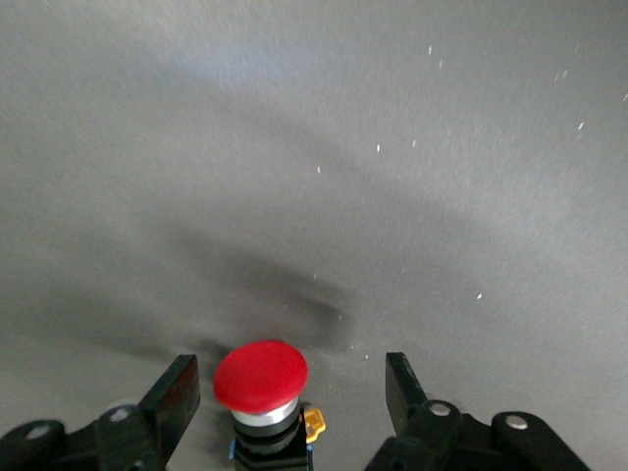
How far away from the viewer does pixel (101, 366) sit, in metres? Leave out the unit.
0.173
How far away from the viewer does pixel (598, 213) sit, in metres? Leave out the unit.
0.171
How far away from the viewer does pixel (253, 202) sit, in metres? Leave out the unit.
0.156
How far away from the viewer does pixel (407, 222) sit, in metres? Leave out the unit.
0.164
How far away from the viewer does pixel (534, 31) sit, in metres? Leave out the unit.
0.145
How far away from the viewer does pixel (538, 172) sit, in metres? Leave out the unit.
0.162
